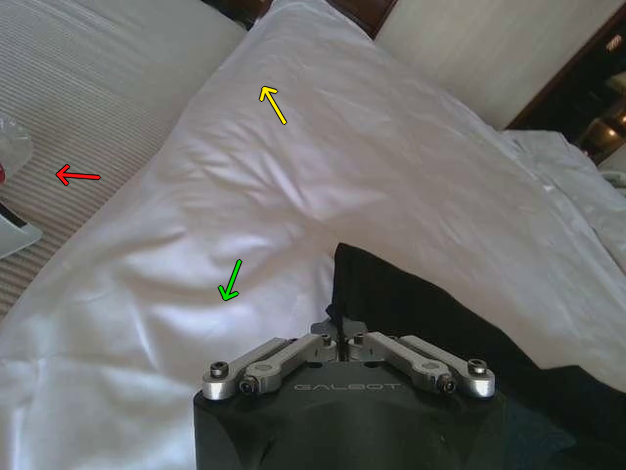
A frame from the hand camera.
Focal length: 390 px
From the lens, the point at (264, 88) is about 60.9 cm away.
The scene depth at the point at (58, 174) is 51.2 cm.
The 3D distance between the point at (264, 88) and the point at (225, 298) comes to 41.9 cm.
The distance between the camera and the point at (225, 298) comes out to 30.3 cm.
